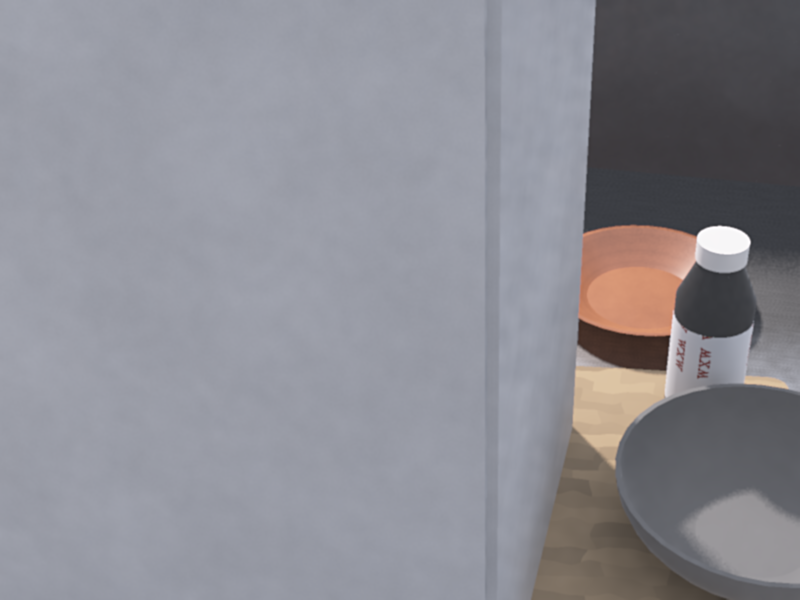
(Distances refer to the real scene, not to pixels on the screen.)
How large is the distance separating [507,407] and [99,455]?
189 mm

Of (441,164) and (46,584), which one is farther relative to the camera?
(46,584)

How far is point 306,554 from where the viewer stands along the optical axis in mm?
547

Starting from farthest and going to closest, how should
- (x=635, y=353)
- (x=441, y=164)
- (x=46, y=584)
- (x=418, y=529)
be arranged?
(x=635, y=353) → (x=46, y=584) → (x=418, y=529) → (x=441, y=164)

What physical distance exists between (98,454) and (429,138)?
0.775 feet

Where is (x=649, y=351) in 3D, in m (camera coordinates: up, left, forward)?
(-0.036, -0.174, 0.847)

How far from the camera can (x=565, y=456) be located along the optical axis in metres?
0.76

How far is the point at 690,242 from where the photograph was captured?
36.37 inches

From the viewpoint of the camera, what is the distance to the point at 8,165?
18.30 inches

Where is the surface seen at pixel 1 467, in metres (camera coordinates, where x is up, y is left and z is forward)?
(-0.079, 0.187, 0.571)

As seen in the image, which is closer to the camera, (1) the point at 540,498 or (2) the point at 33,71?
(2) the point at 33,71

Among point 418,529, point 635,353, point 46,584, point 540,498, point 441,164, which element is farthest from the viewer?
point 635,353

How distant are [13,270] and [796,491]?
470mm

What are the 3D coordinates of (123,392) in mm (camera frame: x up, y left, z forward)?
(-40, 118, 519)

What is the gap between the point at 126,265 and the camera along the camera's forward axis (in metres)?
0.48

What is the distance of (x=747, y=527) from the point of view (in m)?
0.70

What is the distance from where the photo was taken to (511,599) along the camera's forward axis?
585mm

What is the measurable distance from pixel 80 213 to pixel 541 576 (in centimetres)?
35.0

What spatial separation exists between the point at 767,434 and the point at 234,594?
0.34m

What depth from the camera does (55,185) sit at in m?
0.46

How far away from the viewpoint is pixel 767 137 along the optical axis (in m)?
1.12

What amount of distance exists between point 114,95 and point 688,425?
0.44 meters

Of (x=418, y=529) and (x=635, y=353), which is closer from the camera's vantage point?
(x=418, y=529)
